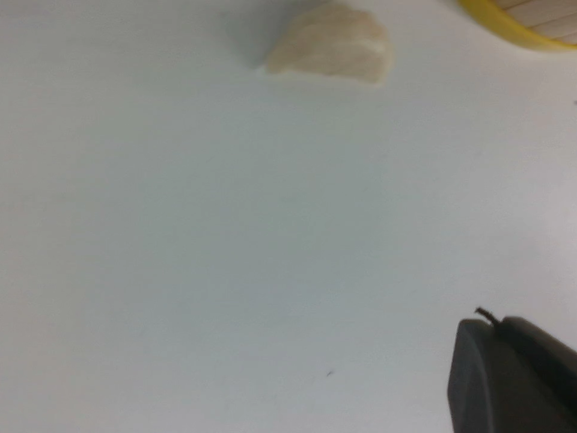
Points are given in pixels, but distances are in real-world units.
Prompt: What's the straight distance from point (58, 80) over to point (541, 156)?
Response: Roughly 24.6 cm in a straight line.

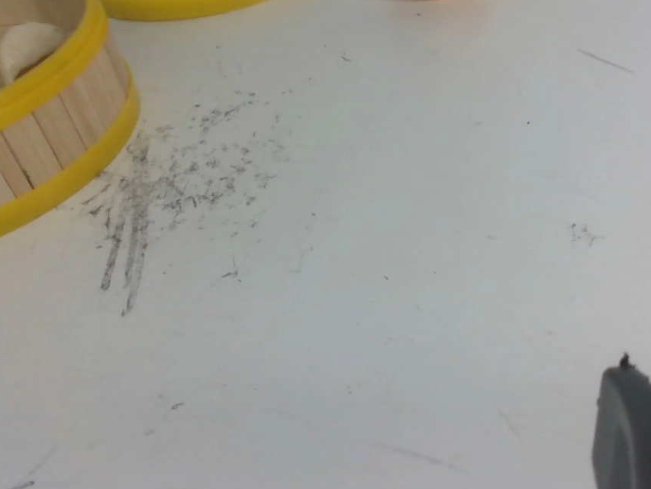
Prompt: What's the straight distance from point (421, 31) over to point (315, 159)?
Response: Roughly 14.6 cm in a straight line.

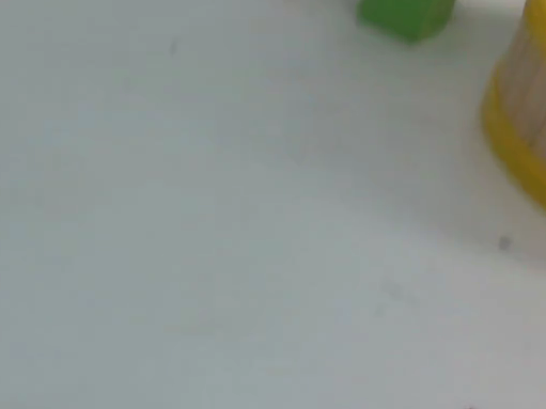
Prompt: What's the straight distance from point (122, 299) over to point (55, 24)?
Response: Roughly 19.5 cm in a straight line.

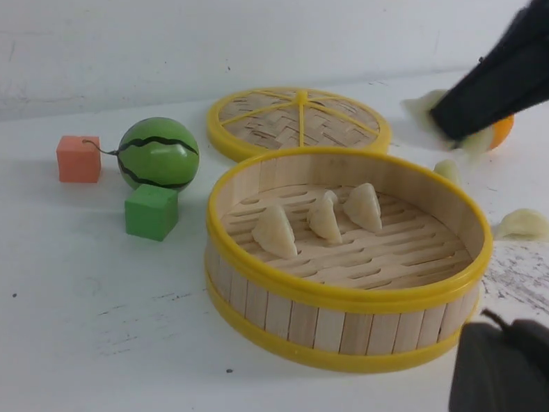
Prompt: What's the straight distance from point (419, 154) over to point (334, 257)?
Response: Roughly 28.9 cm in a straight line.

